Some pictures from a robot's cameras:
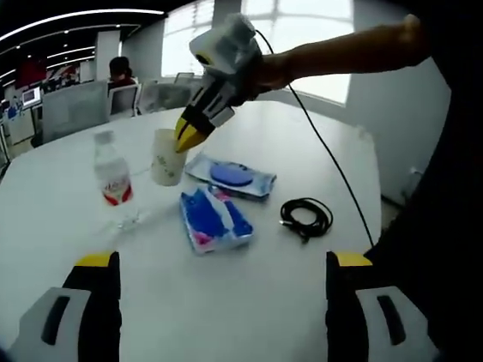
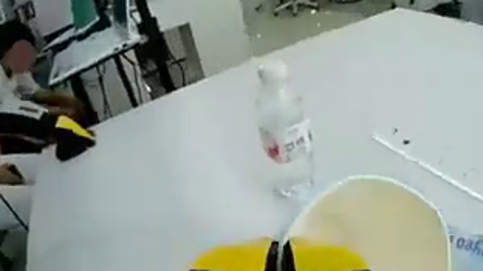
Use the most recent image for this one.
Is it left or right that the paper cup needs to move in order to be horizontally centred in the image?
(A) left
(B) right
A

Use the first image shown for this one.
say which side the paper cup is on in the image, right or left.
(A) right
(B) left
B

